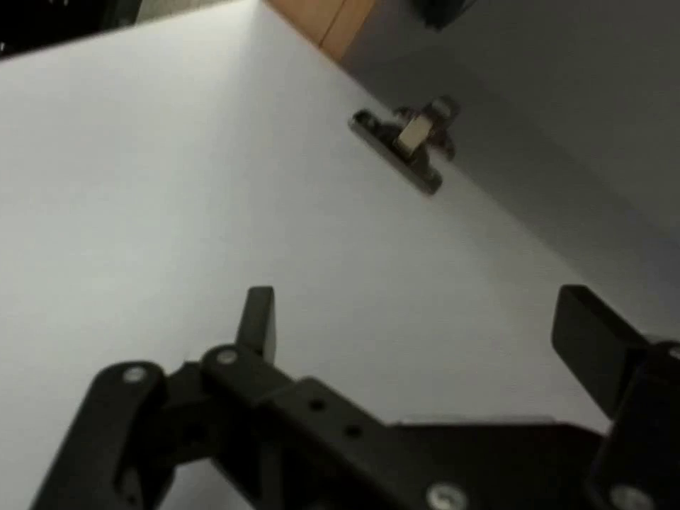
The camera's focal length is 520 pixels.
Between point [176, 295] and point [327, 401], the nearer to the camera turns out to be point [327, 401].
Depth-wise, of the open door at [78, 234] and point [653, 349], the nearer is point [653, 349].
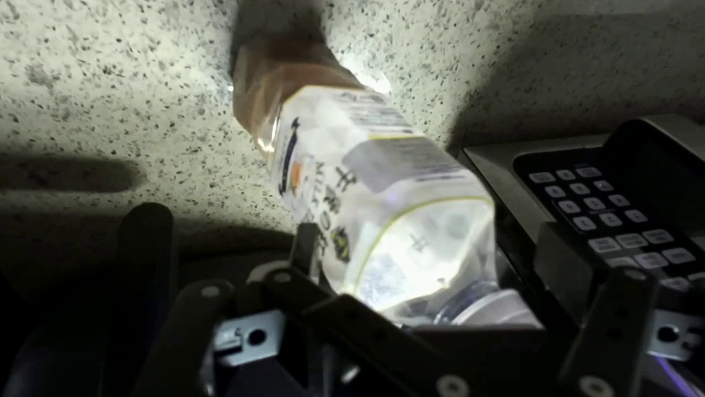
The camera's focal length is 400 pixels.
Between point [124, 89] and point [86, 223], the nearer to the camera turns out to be point [124, 89].
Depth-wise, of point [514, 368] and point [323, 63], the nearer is point [514, 368].
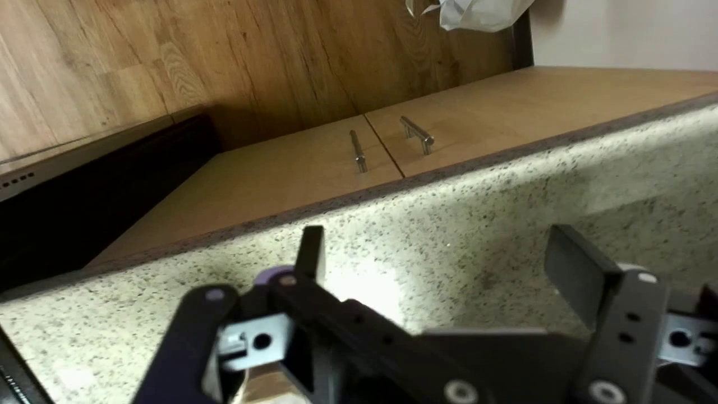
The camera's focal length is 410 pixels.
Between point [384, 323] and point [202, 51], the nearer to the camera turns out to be point [384, 323].
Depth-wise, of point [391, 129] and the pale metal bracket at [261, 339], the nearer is the pale metal bracket at [261, 339].
